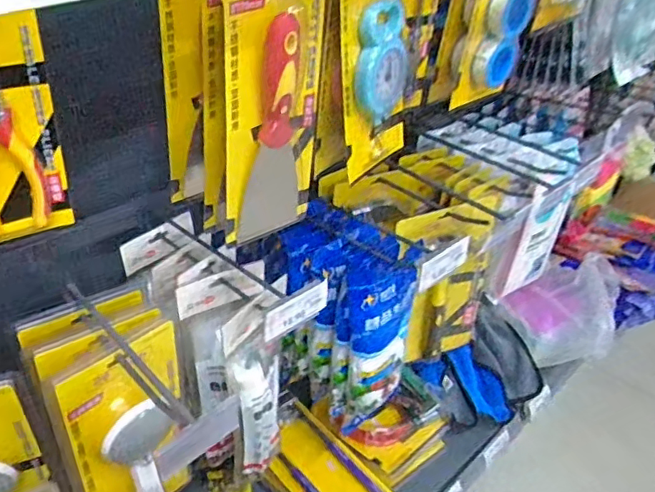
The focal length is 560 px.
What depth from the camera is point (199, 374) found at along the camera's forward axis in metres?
0.694

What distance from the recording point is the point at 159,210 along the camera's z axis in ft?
2.324

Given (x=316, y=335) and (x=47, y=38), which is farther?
(x=316, y=335)

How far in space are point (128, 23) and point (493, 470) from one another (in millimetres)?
1074

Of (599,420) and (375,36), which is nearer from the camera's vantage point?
(375,36)

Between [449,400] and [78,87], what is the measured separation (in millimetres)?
855

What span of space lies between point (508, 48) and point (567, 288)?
76.0cm

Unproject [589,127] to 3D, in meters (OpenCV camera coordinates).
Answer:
(0.781, -0.355, 1.782)

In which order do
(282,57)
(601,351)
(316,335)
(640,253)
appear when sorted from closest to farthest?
(282,57) < (316,335) < (601,351) < (640,253)

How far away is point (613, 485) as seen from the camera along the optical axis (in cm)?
117.9

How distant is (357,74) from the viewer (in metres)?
0.524

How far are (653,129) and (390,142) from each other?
143.2 centimetres

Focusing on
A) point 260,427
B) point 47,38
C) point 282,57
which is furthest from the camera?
point 260,427

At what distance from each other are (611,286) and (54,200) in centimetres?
120.0

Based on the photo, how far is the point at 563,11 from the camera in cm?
81.0

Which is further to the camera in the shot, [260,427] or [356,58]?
[260,427]

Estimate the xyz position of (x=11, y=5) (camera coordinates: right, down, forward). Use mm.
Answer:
(-126, -96, 212)

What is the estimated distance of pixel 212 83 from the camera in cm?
45.9

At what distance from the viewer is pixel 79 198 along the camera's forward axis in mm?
676

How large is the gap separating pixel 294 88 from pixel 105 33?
0.289m

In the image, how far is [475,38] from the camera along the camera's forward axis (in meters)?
0.634

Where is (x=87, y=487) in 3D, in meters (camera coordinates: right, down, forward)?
(-0.264, 0.266, 0.584)

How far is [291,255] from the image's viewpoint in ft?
2.422
